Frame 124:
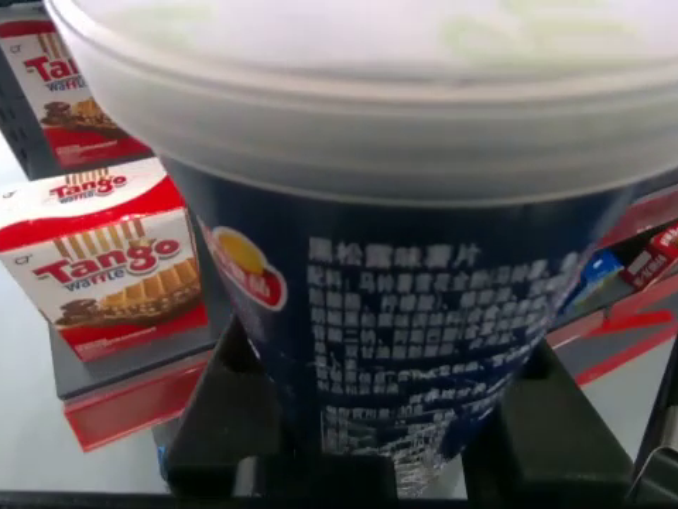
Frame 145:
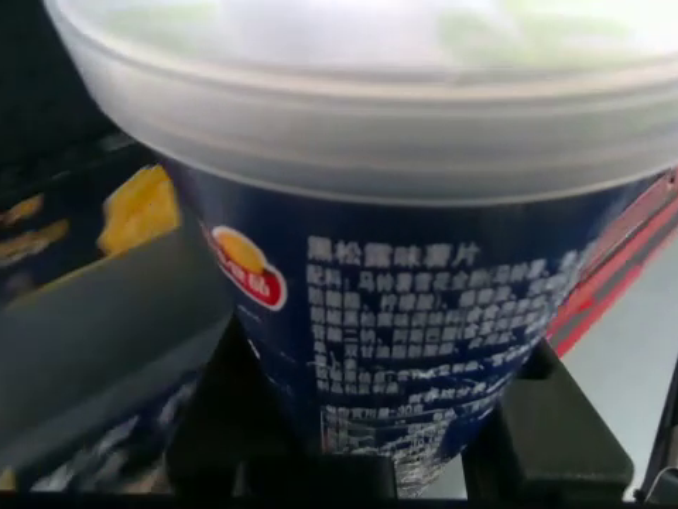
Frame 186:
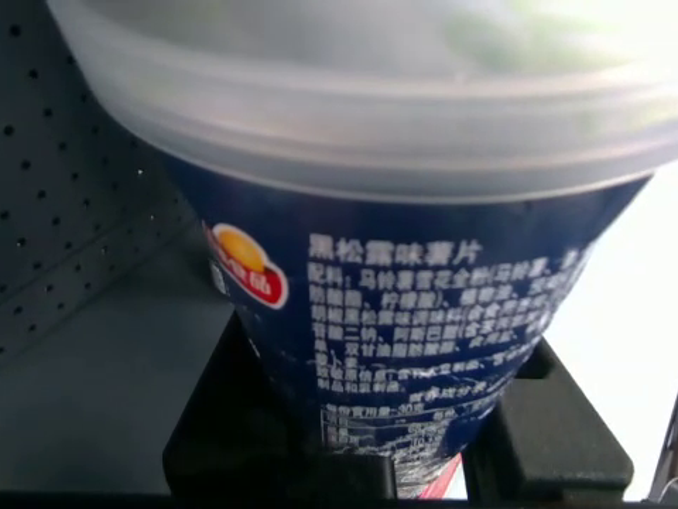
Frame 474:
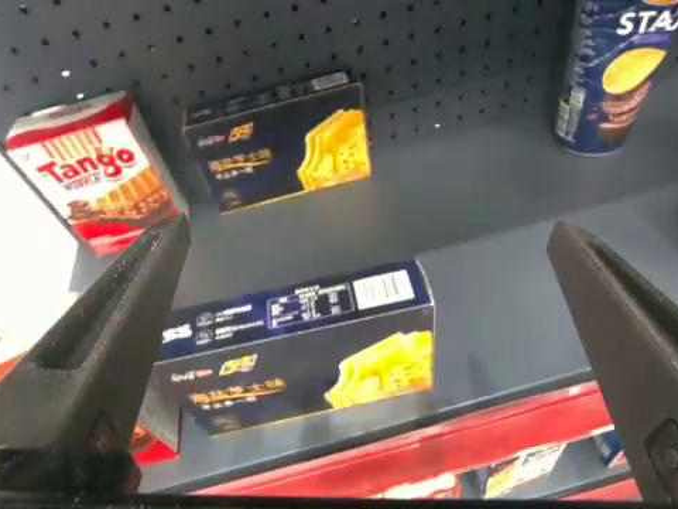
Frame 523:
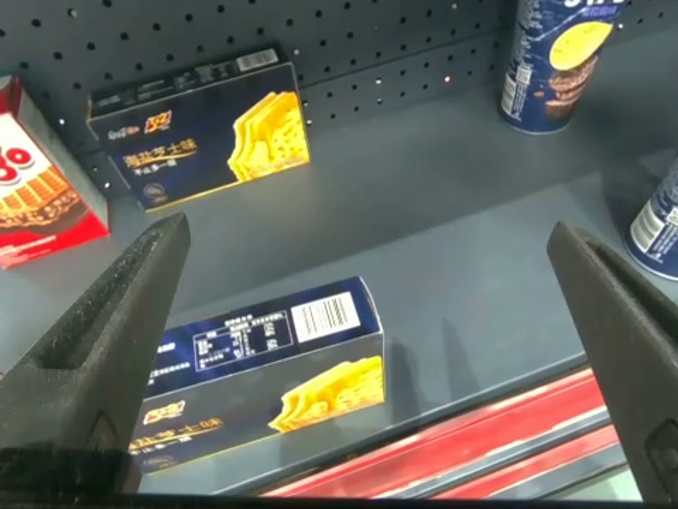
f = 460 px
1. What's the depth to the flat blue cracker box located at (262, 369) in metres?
Roughly 0.210 meters
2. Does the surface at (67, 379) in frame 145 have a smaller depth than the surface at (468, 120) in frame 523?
Yep
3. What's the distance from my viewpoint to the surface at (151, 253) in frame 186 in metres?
Roughly 0.403 meters
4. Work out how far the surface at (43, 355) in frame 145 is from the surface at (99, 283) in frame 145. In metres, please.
Roughly 0.075 meters
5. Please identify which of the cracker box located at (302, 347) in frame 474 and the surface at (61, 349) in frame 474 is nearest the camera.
The surface at (61, 349) in frame 474
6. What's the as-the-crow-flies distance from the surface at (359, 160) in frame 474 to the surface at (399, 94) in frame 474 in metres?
Roughly 0.076 meters
